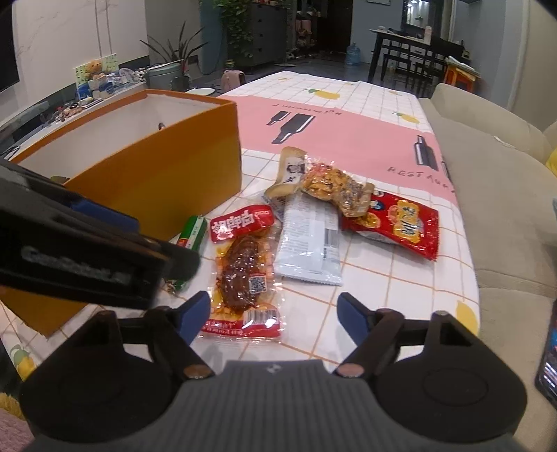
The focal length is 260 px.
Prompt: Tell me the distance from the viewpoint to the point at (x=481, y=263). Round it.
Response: It's about 25 cm away.

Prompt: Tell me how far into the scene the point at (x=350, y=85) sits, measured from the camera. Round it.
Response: Maybe 79 cm.

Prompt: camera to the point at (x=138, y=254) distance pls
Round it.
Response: About 8 cm from the camera.

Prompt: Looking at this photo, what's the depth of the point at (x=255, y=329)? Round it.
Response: Around 19 cm.

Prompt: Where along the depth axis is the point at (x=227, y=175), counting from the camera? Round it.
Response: 29 cm or so.

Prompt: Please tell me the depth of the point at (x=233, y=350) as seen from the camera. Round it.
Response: Close to 18 cm.

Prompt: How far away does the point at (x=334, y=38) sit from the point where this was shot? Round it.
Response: The point at (x=334, y=38) sits about 426 cm away.

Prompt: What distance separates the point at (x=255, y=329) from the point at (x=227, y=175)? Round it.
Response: Approximately 18 cm.

